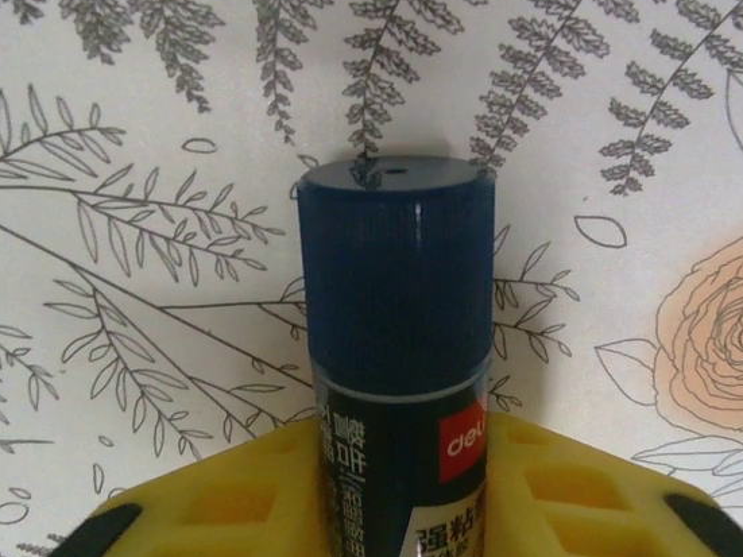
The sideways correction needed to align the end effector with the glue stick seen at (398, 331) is 0.001 meters left.
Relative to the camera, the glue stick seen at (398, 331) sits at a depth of 0.064 meters.
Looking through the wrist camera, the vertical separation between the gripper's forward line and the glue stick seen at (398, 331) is 0.035 meters up.
